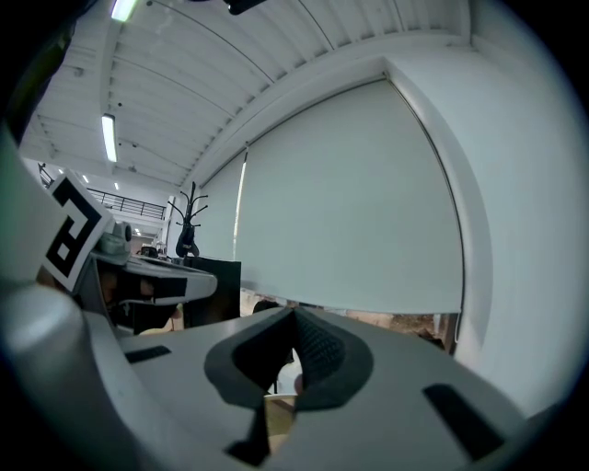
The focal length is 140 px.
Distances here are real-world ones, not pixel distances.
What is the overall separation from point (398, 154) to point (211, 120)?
206.7 cm

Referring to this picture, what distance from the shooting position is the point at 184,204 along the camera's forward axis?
7.849ft

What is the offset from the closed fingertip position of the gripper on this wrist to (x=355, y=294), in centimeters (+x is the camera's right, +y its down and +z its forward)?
(31.7, 24.8, 56.1)

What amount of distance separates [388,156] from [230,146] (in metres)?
1.82

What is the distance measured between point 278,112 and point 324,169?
0.95m

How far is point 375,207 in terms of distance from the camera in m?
0.68

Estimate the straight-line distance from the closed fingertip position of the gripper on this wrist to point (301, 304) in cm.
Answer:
85.3

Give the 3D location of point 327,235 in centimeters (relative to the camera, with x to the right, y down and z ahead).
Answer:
(18.2, -1.4, 81.1)

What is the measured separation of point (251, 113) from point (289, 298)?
1840 mm

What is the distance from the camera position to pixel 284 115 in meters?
1.18

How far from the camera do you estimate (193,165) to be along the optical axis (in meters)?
1.99

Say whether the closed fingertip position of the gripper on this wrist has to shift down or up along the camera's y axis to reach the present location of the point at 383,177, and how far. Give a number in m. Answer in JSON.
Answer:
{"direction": "up", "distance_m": 0.392}

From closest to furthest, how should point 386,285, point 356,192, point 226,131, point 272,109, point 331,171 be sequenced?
point 386,285 < point 356,192 < point 331,171 < point 272,109 < point 226,131

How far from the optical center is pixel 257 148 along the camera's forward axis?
139.5 cm

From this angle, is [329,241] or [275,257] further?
[275,257]

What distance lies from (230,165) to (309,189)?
56.81 inches

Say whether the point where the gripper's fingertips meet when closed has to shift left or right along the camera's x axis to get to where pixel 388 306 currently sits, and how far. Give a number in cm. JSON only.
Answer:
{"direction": "right", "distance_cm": 46.0}

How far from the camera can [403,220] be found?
1.945 feet

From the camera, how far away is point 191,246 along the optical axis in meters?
1.00

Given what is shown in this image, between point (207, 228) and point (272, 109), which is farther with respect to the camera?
point (207, 228)

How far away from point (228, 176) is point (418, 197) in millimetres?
1979

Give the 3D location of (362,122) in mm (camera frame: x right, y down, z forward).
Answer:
(465, -813, 765)

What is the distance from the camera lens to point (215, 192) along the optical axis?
71.61 inches

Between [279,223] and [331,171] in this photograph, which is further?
[279,223]

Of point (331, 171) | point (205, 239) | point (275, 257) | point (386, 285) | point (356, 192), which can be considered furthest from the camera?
point (205, 239)

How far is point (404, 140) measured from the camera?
0.61 metres

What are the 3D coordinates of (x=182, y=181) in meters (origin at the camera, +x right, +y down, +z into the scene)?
(-2.398, -1.179, 2.337)
